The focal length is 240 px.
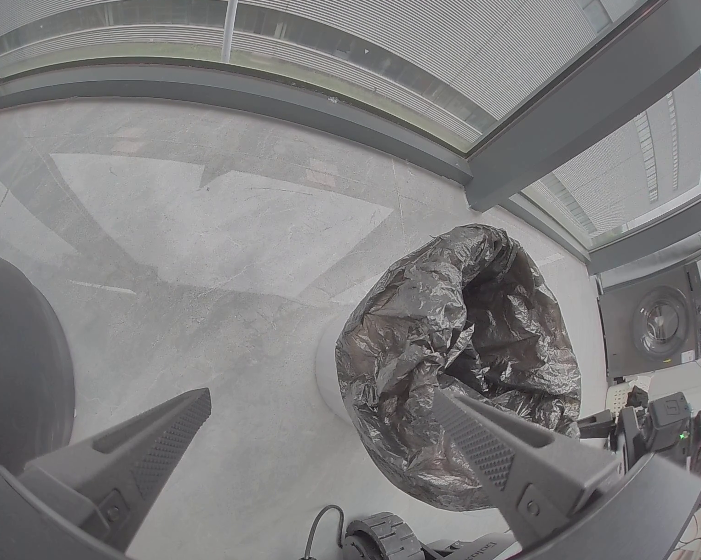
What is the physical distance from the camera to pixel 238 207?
33.6cm

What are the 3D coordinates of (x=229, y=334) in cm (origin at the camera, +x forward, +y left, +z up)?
(28.5, 15.7, -7.3)

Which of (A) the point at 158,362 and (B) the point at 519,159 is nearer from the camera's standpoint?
(A) the point at 158,362

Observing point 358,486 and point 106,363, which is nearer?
point 106,363

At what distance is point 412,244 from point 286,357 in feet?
1.037

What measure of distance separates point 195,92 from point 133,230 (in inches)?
12.09

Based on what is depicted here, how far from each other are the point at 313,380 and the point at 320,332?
0.070 m

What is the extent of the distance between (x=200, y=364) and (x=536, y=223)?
3.666 feet

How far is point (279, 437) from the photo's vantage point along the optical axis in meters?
0.277

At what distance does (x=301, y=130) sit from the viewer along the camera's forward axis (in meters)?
0.434

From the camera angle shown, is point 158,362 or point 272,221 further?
point 272,221

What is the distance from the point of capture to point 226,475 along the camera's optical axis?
231mm

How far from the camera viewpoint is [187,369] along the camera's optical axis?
249 mm

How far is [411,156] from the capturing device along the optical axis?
53.9cm

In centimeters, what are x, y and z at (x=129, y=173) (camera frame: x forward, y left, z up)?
(26.3, 34.9, 17.4)

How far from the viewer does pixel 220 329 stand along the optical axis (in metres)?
0.282

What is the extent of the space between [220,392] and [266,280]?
165 millimetres

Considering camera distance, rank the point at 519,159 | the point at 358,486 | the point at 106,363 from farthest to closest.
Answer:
the point at 519,159 → the point at 358,486 → the point at 106,363

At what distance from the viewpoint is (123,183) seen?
0.257 meters

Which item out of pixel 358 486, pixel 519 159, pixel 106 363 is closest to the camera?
pixel 106 363

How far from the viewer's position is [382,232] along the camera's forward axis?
17.61 inches

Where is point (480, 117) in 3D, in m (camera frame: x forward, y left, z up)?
(0.555, -0.379, 0.450)

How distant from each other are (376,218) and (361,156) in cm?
15.6
